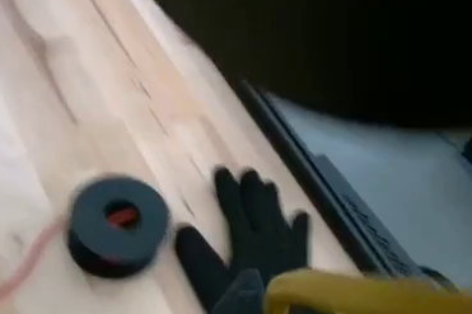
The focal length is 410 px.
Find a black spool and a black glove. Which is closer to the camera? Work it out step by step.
Black spool: at (118, 216), depth: about 28.0 cm
Black glove: at (269, 240), depth: about 33.5 cm
Compare the depths: 28.0 < 33.5
Closer: black spool
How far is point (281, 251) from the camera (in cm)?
33.5
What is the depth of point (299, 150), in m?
0.410
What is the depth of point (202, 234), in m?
0.335
